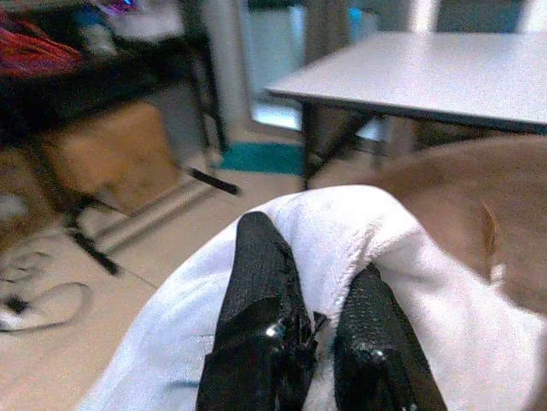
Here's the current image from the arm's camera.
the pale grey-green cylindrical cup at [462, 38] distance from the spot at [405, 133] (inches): Not in view
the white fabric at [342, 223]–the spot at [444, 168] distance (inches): 15.1
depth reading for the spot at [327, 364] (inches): 2.5
